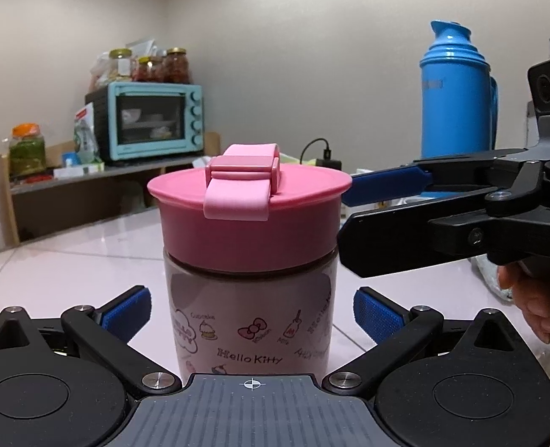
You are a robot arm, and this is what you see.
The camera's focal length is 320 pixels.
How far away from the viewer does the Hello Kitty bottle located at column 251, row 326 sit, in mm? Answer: Close to 119 mm.
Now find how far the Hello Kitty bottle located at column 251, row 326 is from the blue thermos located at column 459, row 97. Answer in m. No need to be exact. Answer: Roughly 0.43 m.
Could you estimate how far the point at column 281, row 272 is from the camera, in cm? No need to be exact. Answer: 11 cm from the camera.
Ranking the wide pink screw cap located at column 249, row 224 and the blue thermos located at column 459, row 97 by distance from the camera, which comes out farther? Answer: That's the blue thermos.
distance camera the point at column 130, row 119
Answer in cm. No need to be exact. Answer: That's 102 cm.
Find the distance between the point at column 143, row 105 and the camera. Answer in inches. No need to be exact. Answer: I'd estimate 41 in.
